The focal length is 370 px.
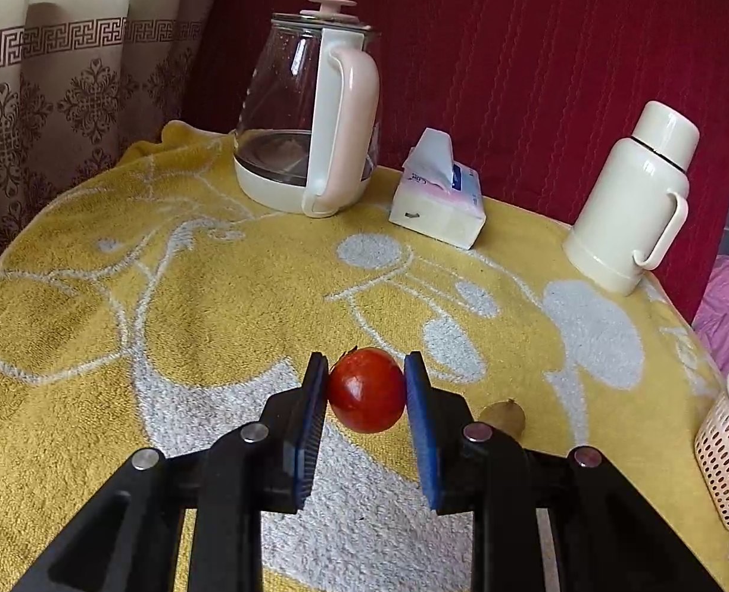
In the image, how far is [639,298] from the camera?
1.306ft

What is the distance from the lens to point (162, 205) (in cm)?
28.9

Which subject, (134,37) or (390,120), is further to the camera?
(390,120)

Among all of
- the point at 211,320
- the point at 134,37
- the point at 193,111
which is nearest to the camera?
the point at 211,320

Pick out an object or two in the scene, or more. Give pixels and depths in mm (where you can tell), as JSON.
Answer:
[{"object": "glass kettle", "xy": [310, 139]}, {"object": "small red tomato", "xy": [367, 389], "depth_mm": 116}, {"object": "tissue pack", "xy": [438, 201], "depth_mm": 343}, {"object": "yellow towel", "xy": [143, 293], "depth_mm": 205}, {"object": "small brown fruit", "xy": [504, 417], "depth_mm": 189}, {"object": "cream flask", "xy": [635, 201], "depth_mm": 332}]

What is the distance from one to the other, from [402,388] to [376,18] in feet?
2.92

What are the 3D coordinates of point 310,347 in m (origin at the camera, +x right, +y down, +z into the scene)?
(-0.033, 0.032, 0.224)

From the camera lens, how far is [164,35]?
1.713 feet

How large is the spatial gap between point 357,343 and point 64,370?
18.4 cm

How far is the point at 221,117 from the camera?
81.7cm

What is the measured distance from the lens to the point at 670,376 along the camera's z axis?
0.28 m

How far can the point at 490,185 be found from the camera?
2.753ft

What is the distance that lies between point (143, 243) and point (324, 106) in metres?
0.18

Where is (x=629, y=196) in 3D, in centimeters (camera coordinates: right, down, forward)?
(31.3, -11.0, 33.6)

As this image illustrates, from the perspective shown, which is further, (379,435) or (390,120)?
(390,120)

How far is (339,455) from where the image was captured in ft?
0.57

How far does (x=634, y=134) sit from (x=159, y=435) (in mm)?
538

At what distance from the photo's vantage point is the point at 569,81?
714 mm
